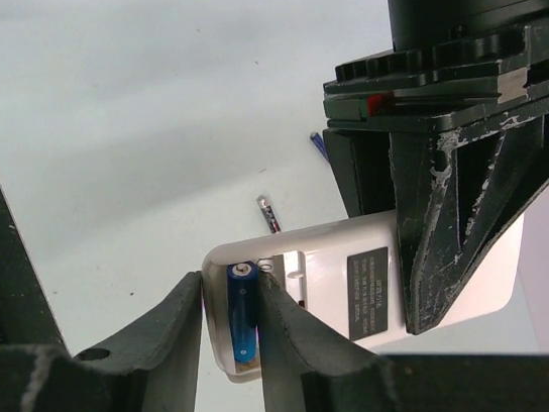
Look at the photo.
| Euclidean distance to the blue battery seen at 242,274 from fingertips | 1.4cm |
